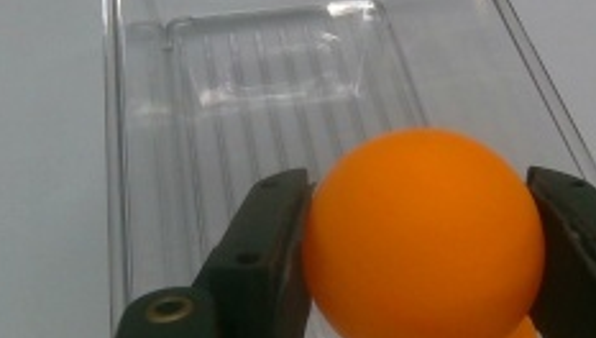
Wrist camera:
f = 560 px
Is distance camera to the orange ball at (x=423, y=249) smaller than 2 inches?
nope

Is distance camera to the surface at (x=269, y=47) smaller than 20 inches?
yep

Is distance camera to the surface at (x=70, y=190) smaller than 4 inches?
nope

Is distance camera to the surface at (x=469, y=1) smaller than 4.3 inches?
nope

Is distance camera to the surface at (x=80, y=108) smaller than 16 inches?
yep

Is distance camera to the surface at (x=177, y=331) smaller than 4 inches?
yep

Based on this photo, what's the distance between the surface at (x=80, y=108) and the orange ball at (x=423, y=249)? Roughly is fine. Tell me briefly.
About 7 inches apart.

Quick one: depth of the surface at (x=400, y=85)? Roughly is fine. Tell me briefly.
It's about 9 inches away.

